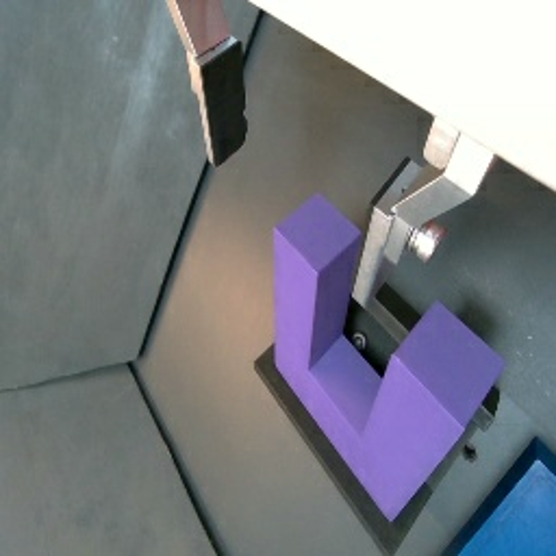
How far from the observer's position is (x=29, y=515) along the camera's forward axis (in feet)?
1.06

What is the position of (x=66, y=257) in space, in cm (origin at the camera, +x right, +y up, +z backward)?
(-21.0, 1.6, -34.4)

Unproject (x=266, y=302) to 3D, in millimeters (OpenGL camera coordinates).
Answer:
(-5, -16, -282)

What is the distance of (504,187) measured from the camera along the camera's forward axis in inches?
7.29

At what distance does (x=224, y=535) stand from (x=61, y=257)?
260mm

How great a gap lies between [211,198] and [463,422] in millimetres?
260

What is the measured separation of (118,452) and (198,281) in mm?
159

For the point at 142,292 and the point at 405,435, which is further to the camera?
the point at 142,292

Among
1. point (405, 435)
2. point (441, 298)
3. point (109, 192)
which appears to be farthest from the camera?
point (109, 192)

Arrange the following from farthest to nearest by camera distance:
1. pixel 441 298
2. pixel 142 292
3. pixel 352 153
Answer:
pixel 142 292 → pixel 352 153 → pixel 441 298

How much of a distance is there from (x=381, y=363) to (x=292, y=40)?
0.661 ft

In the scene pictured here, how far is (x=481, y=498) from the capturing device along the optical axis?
0.19m

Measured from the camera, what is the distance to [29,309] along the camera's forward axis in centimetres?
35.9

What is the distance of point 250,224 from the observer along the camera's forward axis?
0.965ft

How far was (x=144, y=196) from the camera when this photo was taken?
1.075ft

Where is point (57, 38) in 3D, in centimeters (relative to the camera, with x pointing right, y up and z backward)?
(-18.5, 15.5, -29.0)

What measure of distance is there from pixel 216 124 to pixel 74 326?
1.006ft

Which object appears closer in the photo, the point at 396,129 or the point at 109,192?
the point at 396,129

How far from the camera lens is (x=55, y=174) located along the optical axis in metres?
0.32

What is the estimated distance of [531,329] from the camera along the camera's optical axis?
177mm

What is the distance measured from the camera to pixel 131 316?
0.36m

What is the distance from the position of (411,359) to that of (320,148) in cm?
16.2
